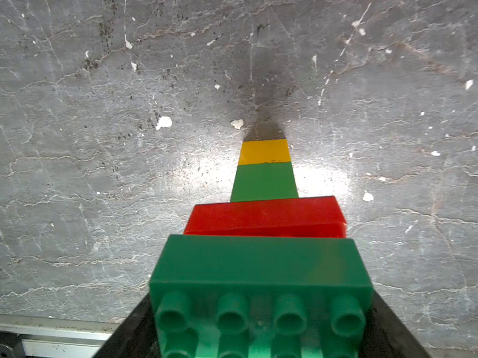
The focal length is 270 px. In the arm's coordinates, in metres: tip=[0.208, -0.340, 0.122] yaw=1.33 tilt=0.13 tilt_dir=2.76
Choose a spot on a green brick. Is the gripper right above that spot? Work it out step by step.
Green brick: at (250, 298)
Spot straight below the gripper: (261, 306)
Error right in the picture ~ -0.004 m
Error up in the picture ~ 0.019 m
Picture right, in the arm's axes = (cos(yaw), sin(yaw)) = (cos(1.33), sin(1.33)) = (0.238, 0.971)
Picture up, in the arm's axes = (-sin(yaw), cos(yaw)) = (-0.971, 0.238)
Move = error right * picture right + error up * picture up = -0.004 * (0.238, 0.971) + 0.019 * (-0.971, 0.238) = (-0.019, 0.001) m
Goal = tip + move = (0.208, -0.340) + (-0.019, 0.001) = (0.189, -0.339) m
Length of the move = sqrt((-0.019)**2 + 0.001**2) = 0.019 m
Lined up (within 0.02 m)? 0.019 < 0.02, so yes
